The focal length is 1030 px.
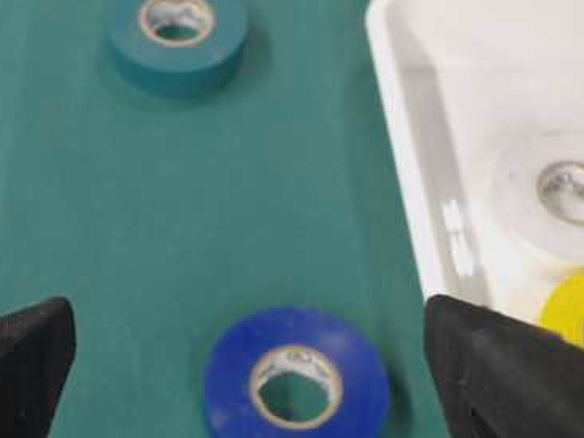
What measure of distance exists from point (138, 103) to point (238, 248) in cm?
9.5

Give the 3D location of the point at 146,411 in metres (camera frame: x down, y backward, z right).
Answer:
(0.077, -0.409, -0.058)

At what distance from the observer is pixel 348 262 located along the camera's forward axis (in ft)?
1.511

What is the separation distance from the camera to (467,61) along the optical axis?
533 mm

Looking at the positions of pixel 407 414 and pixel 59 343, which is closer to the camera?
pixel 59 343

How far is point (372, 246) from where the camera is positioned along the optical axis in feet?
1.532

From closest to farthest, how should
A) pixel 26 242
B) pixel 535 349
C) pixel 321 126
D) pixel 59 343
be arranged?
pixel 535 349 < pixel 59 343 < pixel 26 242 < pixel 321 126

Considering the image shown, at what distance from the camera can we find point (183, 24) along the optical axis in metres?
0.530

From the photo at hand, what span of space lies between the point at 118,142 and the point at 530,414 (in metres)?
0.398

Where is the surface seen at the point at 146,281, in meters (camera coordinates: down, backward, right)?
(0.027, -0.444, -0.063)

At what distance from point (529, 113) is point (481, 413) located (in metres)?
0.413

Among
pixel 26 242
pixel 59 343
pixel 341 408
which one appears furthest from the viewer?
pixel 26 242

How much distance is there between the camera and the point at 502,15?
1.705 feet

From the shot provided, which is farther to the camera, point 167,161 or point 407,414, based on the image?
point 167,161

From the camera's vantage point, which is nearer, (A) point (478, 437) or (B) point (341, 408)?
(A) point (478, 437)

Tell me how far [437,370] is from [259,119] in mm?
365

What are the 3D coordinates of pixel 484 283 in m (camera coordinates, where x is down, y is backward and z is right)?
(0.029, -0.459, 0.086)

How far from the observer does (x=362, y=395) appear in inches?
15.88

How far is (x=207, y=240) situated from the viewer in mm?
460

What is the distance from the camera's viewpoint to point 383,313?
1.465ft

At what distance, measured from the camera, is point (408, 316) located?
1.467ft

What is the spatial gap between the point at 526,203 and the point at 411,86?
0.311ft

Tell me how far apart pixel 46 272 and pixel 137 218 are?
48mm
